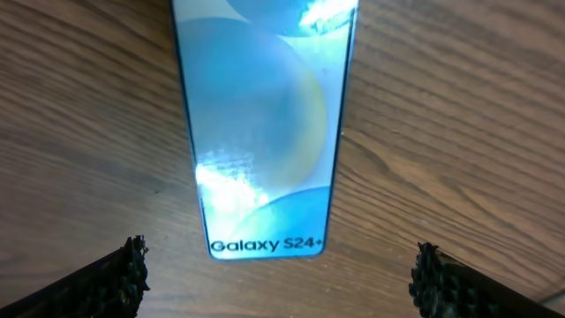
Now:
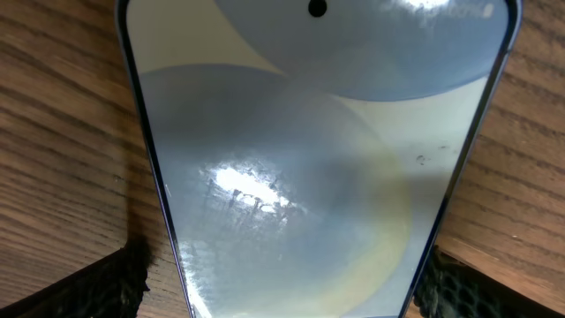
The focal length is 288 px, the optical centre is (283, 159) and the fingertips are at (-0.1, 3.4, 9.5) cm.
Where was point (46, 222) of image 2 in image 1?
[107, 127]
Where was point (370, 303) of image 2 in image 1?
[312, 176]
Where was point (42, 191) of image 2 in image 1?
[107, 103]
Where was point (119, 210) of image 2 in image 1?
[153, 117]
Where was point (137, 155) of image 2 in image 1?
[167, 77]
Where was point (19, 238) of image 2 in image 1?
[88, 140]
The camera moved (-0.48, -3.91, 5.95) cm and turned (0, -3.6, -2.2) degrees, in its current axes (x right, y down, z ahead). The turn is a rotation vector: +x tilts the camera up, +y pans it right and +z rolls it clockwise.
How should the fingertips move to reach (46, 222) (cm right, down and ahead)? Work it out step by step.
Match in image 1: (107, 127)
Lens distortion: small
Without the rotation = (107, 127) rotated by (0, 3.6, 2.2) degrees = (132, 122)
Disparity in y = 122 − 222 = -100 px
Pixels from centre = 122 − 159 = -37 px
Depth = (focal length × move down − pixels from centre × move ahead) ÷ disparity = (288 × (-3.91) − (-37) × 5.95) ÷ (-100) = (-1126.08 − (-220.15)) ÷ (-100) = -905.93 ÷ (-100) = 9.1 cm
Right of the camera = (x − centre x) × depth ÷ focal length = (46 − 283) × 9.1 ÷ 288 = -7.5 cm
Down from the camera = (y − centre y) × depth ÷ focal length = (222 − 159) × 9.1 ÷ 288 = 2.0 cm
Offset = (right, down, depth) − fingertips = (-7.5, 2.0, 9.1) − (-0.1, 3.4, 9.5) = (-7.4, -1.4, -0.4) cm
Between the fingers? no
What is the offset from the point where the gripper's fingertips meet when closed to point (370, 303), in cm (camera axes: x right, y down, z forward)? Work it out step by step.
Match in image 1: (312, 176)
Lens distortion: small
Without the rotation = (312, 176) rotated by (0, 3.6, 2.2) degrees = (330, 178)
Disparity in y = 178 − 303 = -125 px
Pixels from centre = 178 − 159 = 19 px
Depth = (focal length × move down − pixels from centre × move ahead) ÷ disparity = (288 × (-3.91) − 19 × 5.95) ÷ (-125) = (-1126.08 − 113.05) ÷ (-125) = -1239.13 ÷ (-125) = 9.9 cm
Right of the camera = (x − centre x) × depth ÷ focal length = (370 − 283) × 9.9 ÷ 288 = 3.0 cm
Down from the camera = (y − centre y) × depth ÷ focal length = (303 − 159) × 9.9 ÷ 288 = 5.0 cm
Offset = (right, down, depth) − fingertips = (3.0, 5.0, 9.9) − (-0.1, 3.4, 9.5) = (3.1, 1.6, 0.4) cm
Between the fingers? maybe
